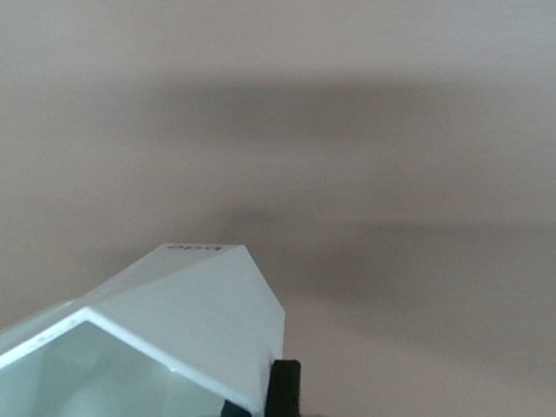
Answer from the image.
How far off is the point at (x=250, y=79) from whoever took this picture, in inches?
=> 10.7 in
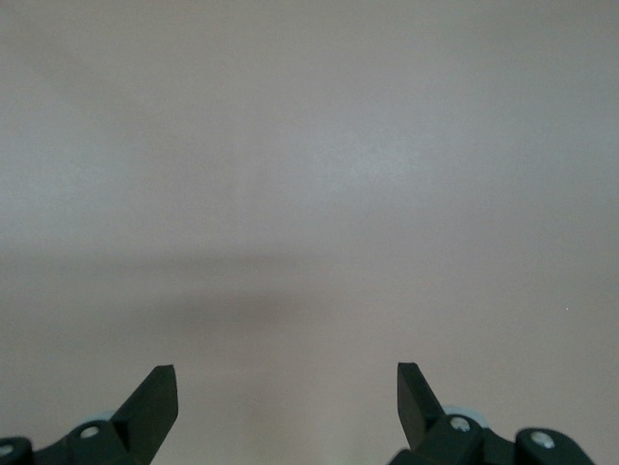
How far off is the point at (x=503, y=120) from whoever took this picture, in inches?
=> 24.2 in
